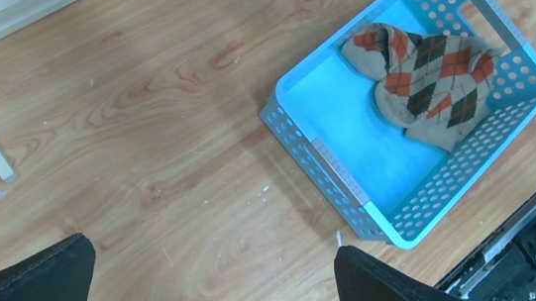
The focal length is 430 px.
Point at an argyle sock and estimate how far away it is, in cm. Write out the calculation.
Pixel: (434, 70)
Edges: (357, 69), (486, 99)
Size in pixels = √((486 − 357)² + (99 − 69)²) = 132 px
Physical size ≈ 15.7 cm
Distance = focal length × physical size ÷ size in pixels = 430 × 15.7 ÷ 132 = 51.1 cm
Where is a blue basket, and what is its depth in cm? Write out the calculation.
Pixel: (392, 182)
Edges: (318, 186), (513, 25)
Size in pixels = √((513 − 318)² + (186 − 25)²) = 253 px
Physical size ≈ 29.3 cm
Distance = focal length × physical size ÷ size in pixels = 430 × 29.3 ÷ 253 = 49.8 cm
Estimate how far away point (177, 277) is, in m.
0.443
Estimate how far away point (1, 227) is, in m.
0.411
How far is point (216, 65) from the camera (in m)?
0.486
